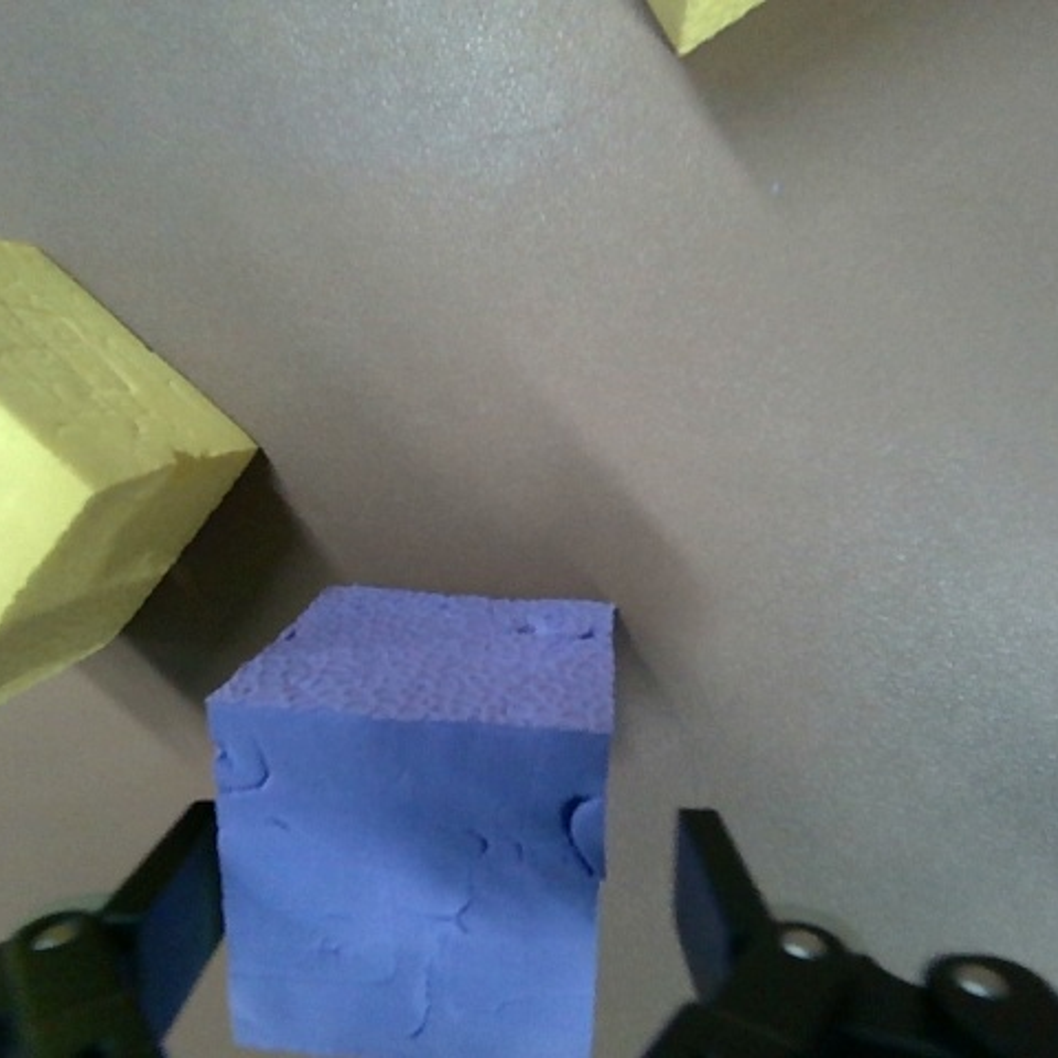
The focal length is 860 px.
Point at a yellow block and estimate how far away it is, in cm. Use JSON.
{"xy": [9, 468], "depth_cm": 12.2}
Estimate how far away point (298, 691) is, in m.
0.13
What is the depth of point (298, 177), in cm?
16.5
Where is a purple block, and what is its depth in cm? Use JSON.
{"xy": [417, 739], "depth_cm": 12.1}
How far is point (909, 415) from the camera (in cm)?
16.1
